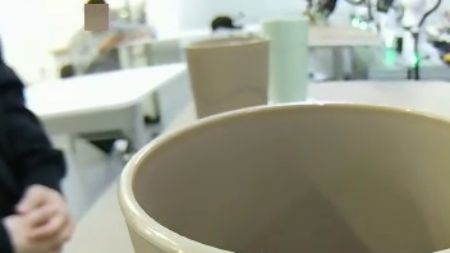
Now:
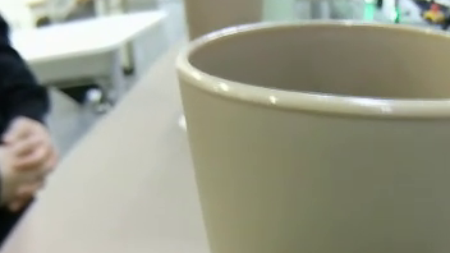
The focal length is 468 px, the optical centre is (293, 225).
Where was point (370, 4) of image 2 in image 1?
[390, 49]
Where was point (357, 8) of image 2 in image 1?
[378, 53]
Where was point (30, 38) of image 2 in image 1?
[51, 92]
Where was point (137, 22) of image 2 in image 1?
[158, 74]
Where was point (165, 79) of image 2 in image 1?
hidden
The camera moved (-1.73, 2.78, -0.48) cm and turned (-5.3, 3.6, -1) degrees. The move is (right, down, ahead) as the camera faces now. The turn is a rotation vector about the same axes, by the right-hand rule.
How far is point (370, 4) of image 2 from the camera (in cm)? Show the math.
Same point in image 1: (390, 49)
Lens distortion: too large to triangulate
Depth ~ 240.2 cm
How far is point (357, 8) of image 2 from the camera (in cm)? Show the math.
Same point in image 1: (378, 53)
Lens distortion: too large to triangulate
Depth ~ 229.9 cm
